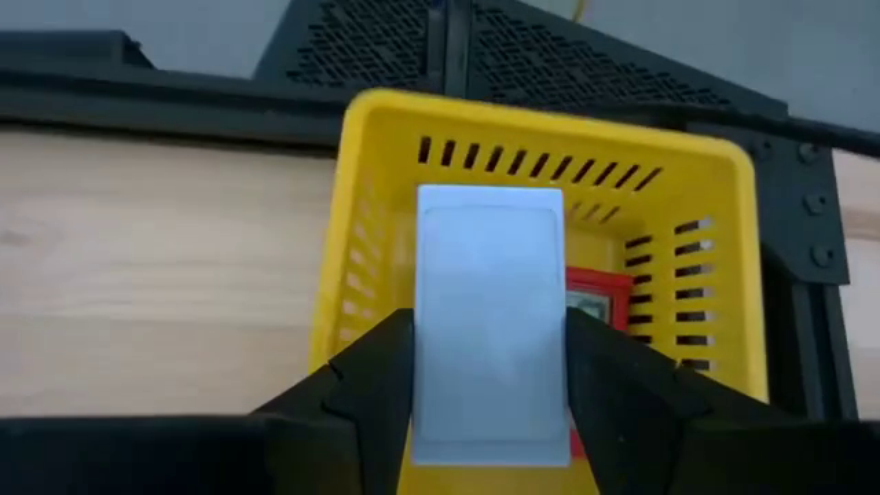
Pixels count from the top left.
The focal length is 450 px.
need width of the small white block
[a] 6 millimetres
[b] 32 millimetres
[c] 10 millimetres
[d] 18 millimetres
b
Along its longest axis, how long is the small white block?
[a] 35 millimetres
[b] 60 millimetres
b
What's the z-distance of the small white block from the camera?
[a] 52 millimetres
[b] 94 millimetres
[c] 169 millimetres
b
